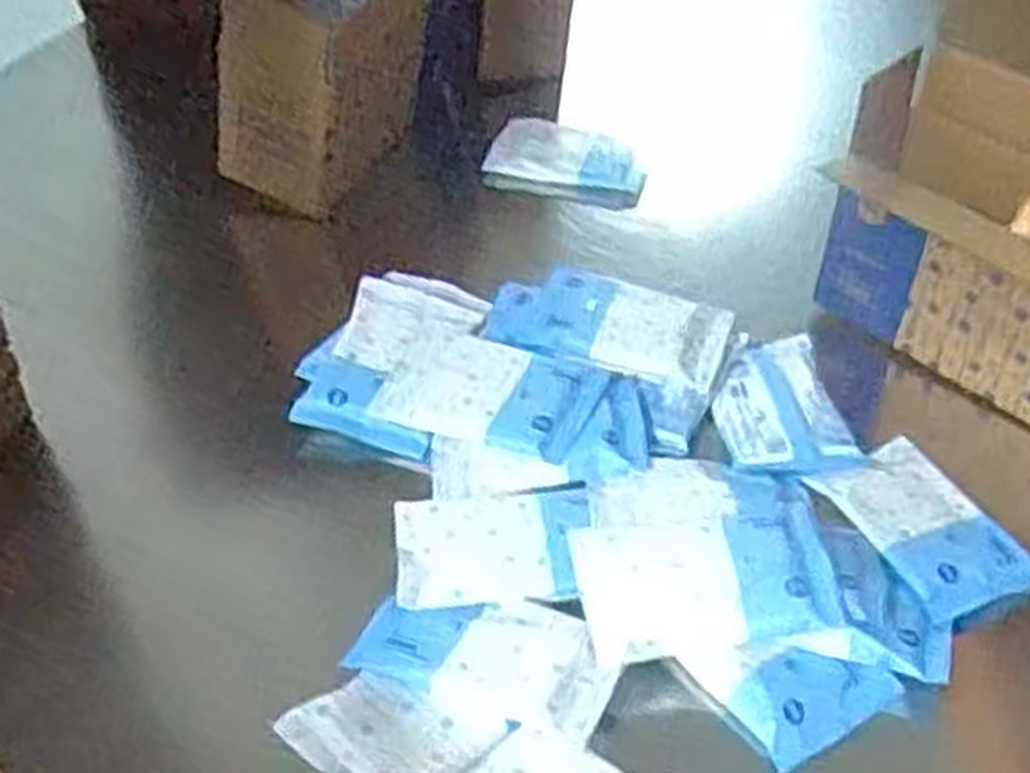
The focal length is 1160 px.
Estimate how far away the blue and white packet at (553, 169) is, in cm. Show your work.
Endpoints: (488, 148), (647, 177)
Real size ≈ 13.8 cm
Size in the image = sqrt((647 - 488)^2 + (177 - 148)^2) = 162 px
Depth = focal length * real size / size in the image = 1160 * 13.8 / 162 = 98.8 cm
